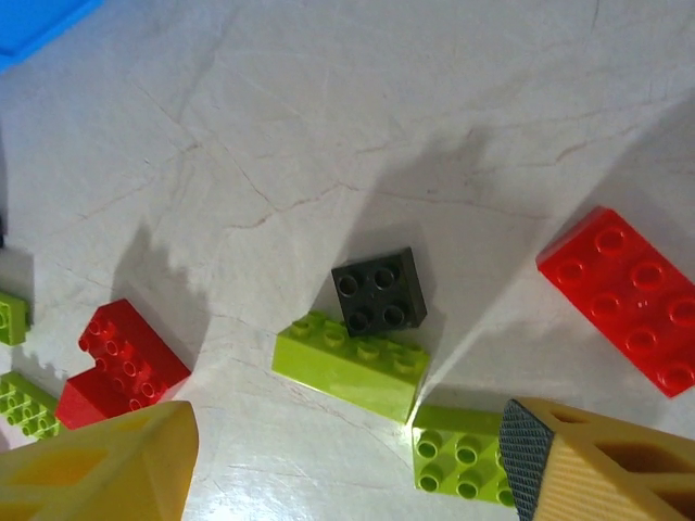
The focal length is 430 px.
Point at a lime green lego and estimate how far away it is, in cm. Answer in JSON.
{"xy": [375, 373], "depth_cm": 17.4}
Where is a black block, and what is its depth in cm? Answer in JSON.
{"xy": [380, 293], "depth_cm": 17.9}
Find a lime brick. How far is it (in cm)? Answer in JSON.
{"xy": [27, 407], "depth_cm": 30.1}
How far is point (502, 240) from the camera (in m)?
0.17
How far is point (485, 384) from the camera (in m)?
0.19
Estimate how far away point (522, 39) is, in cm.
15.9
